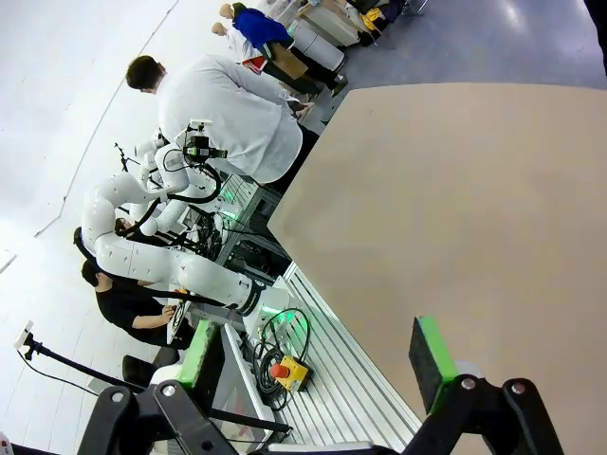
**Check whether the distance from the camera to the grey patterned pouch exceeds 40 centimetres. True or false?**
Not found

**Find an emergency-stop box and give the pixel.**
(289, 373)

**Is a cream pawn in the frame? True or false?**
False

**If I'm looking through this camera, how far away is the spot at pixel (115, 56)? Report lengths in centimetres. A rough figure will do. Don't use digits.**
Three hundred twelve centimetres

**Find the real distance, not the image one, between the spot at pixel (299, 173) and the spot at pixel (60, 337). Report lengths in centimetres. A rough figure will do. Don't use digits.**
Three hundred thirty-seven centimetres

